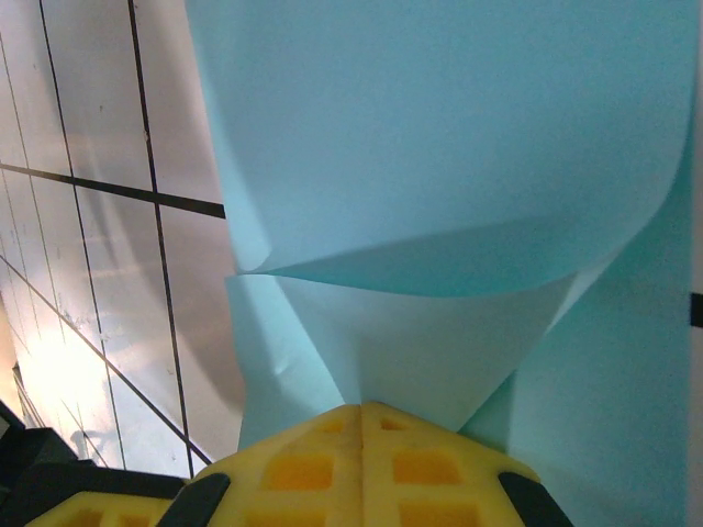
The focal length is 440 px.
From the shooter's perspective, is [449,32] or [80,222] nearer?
[449,32]

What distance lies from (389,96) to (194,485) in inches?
2.68

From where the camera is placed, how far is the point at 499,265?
6.6 cm

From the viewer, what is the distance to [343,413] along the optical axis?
8.4 cm

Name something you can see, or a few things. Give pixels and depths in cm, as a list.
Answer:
- sheet [439,144]: 6.9 cm

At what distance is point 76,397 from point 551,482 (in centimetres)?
36.3

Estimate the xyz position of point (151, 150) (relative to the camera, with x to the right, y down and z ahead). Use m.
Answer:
(-0.067, -0.039, 0.145)

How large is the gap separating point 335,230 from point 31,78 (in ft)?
0.78

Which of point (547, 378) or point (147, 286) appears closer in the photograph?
point (547, 378)

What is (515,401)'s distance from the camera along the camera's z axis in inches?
2.71

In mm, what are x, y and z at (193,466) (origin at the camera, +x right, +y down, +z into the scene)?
(-65, 82, 179)

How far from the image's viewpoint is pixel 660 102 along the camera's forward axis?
48mm

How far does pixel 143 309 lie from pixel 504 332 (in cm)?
16.0

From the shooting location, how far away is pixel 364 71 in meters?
0.08

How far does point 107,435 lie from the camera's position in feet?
0.93

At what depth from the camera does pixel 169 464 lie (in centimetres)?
20.2

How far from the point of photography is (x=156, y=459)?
0.702ft

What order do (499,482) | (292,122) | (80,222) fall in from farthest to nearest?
(80,222), (292,122), (499,482)
